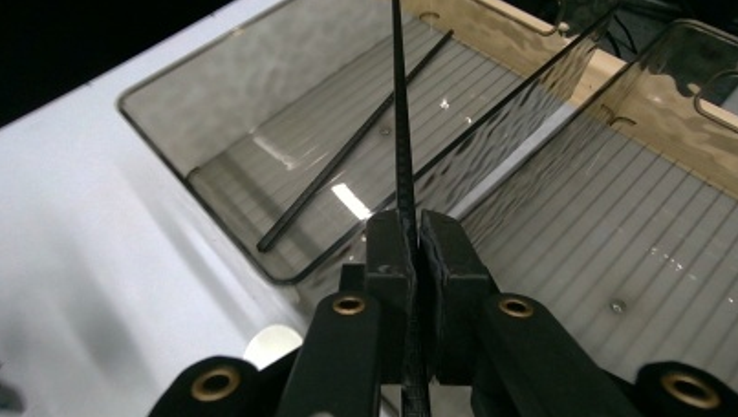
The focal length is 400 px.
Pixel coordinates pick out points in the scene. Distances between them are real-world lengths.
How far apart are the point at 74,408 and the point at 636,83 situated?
384 millimetres

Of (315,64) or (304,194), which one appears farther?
(315,64)

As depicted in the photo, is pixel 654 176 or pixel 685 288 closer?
pixel 685 288

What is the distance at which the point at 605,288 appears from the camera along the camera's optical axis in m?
0.22

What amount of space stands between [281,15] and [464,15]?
15.5cm

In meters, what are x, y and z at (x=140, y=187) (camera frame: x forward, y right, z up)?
(0.282, -0.163, 0.015)

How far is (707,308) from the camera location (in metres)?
0.21

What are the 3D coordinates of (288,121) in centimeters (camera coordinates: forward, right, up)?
(30.0, -6.1, 6.5)

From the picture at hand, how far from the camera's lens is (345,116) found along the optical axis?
0.30m

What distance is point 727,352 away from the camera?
0.20 metres

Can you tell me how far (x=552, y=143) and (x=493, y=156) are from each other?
0.06 meters

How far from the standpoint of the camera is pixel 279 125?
299 millimetres

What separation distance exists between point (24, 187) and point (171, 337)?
6.94 inches

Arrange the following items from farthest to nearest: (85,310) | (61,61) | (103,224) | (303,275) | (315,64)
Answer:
(61,61)
(315,64)
(103,224)
(85,310)
(303,275)

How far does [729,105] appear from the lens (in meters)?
0.23

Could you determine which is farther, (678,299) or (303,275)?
(678,299)

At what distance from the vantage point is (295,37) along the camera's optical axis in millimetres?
277

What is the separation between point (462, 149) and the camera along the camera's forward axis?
194 millimetres

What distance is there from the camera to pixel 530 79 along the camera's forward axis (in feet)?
0.66

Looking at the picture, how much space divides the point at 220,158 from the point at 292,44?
0.10 meters

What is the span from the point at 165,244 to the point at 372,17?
0.754ft

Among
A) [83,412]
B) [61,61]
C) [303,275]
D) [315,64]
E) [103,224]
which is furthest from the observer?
[61,61]

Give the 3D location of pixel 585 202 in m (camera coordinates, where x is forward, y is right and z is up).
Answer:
(0.250, 0.137, 0.004)
